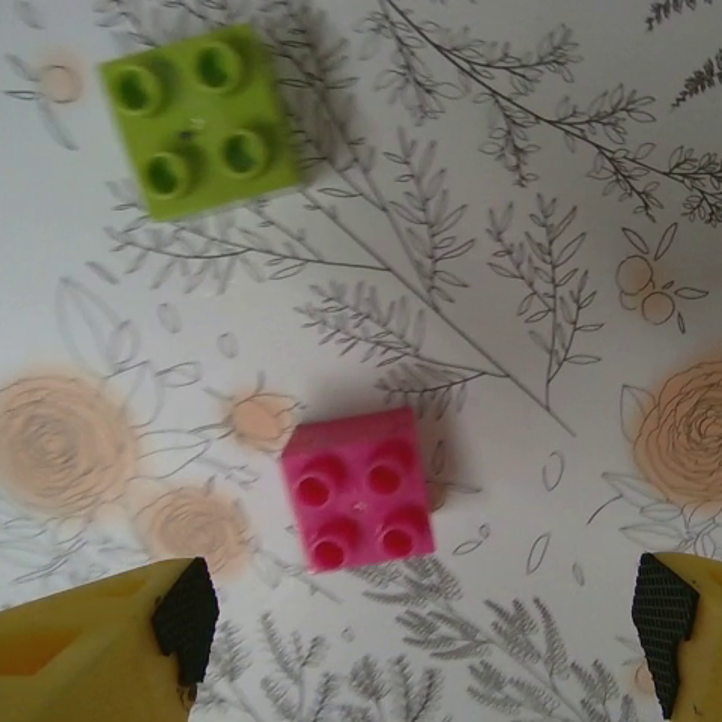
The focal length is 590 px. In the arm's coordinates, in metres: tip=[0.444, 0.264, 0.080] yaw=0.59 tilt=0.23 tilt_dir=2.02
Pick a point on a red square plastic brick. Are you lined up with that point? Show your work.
Red square plastic brick: at (355, 477)
Where the gripper would land: (416, 476)
Error right in the image ~ -0.014 m
Error up in the image ~ 0.001 m
Image right, in the arm's axes = (cos(yaw), sin(yaw)) = (cos(0.59), sin(0.59)) = (0.831, 0.556)
Image up, in the arm's axes = (-sin(yaw), cos(yaw)) = (-0.556, 0.831)
Move = error right * image right + error up * image up = -0.014 * (0.831, 0.556) + 0.001 * (-0.556, 0.831) = (-0.012, -0.007) m
Goal = tip + move = (0.444, 0.264) + (-0.012, -0.007) = (0.432, 0.257) m
Distance to move = sqrt((-0.012)**2 + (-0.007)**2) = 0.014 m
Lined up (within 0.02 m)? 0.014 < 0.02, so yes
